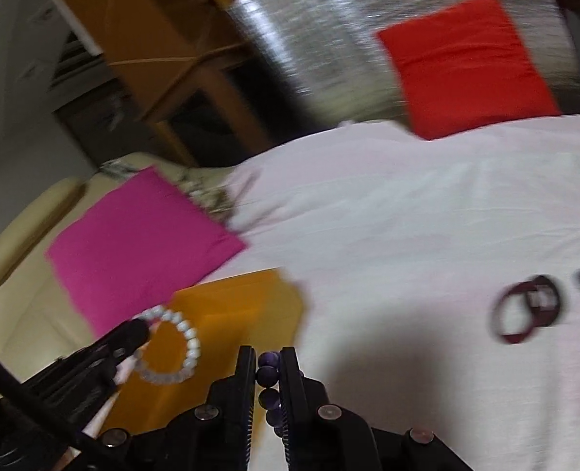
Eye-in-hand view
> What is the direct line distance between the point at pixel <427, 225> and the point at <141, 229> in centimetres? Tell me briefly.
Approximately 55.1cm.
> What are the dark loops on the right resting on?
They are resting on a surface covered with white cloth.
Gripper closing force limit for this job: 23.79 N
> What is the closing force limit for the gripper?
The closing force limit is 23.79 N.
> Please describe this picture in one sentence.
A black gripper with a string of dark purple beads at its fingers is near a yellow-orange box with a pale beaded loop on it, with dark red and black loops on a white cloth to the right and pink and red cushions behind.
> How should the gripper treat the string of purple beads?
Hold it gently and move it slowly, so the string doesn't snap or snag.
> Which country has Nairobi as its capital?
Kenya
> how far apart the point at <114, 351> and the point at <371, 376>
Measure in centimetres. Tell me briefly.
About 20.6cm.
